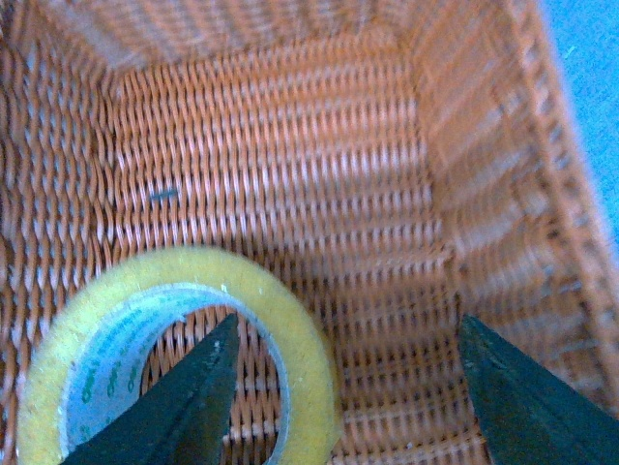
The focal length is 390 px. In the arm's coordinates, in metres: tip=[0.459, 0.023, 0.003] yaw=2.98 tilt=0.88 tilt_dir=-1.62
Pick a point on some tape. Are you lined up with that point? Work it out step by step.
Tape: at (290, 349)
Going straight down, the gripper lands at: (348, 346)
Gap right in the picture ≈ -0.016 m
Gap up in the picture ≈ -0.005 m
Picture right, in the arm's axes = (cos(yaw), sin(yaw)) = (cos(2.98), sin(2.98)) = (-0.987, 0.161)
Picture up, in the arm's axes = (-sin(yaw), cos(yaw)) = (-0.161, -0.987)
Move = gap right × picture right + gap up × picture up = -0.016 × (-0.987, 0.161) + (-0.005) × (-0.161, -0.987) = (0.017, 0.002) m
Target = tip + move = (0.459, 0.023) + (0.017, 0.002) = (0.476, 0.025) m
Length of the move = √(0.017² + 0.002²) = 0.017 m
Lined up (within 0.02 m)? 0.017 < 0.02, so yes
